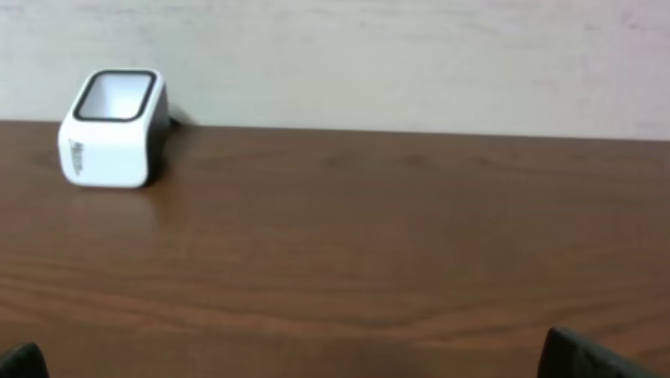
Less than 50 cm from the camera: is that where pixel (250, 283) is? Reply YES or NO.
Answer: YES
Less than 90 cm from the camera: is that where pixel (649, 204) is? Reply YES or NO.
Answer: YES
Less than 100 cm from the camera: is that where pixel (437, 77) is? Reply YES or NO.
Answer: YES
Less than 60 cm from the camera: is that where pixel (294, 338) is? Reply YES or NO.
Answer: YES
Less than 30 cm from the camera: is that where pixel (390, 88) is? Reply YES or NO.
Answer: NO
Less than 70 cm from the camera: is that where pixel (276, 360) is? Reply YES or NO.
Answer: YES
